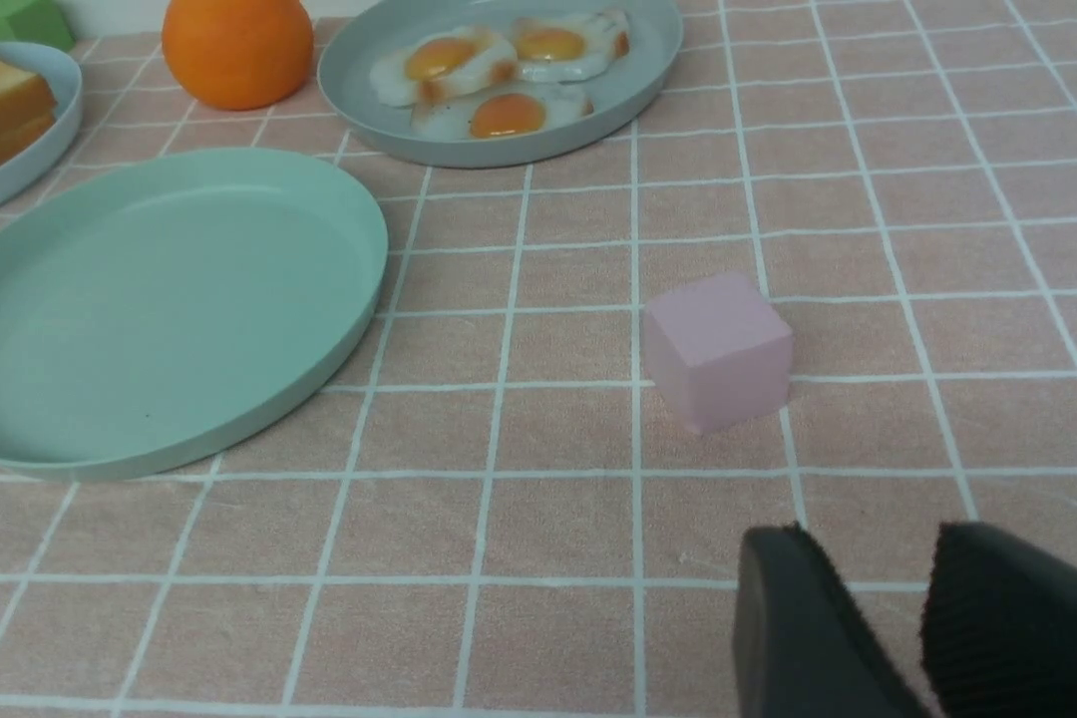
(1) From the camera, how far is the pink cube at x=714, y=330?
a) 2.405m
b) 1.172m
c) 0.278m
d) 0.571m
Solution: c) 0.278m
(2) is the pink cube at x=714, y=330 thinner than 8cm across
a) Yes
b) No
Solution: a) Yes
